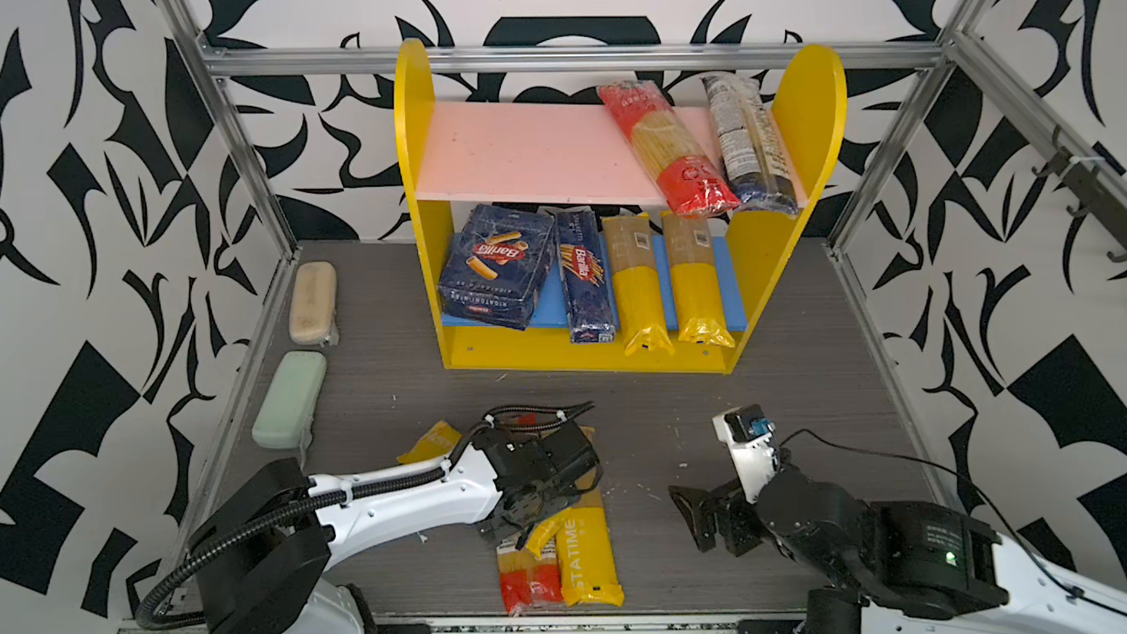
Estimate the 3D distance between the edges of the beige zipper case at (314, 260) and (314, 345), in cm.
17.8
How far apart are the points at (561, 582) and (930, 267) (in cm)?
79.8
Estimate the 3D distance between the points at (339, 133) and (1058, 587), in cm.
112.3
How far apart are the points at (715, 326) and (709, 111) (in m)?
0.312
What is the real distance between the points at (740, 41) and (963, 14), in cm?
32.4
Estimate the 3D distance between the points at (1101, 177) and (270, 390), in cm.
117.5
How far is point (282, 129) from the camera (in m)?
1.063
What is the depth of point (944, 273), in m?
0.963
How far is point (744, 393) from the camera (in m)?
1.004
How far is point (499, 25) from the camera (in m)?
0.924
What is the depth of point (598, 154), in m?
0.769
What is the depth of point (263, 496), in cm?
44.3
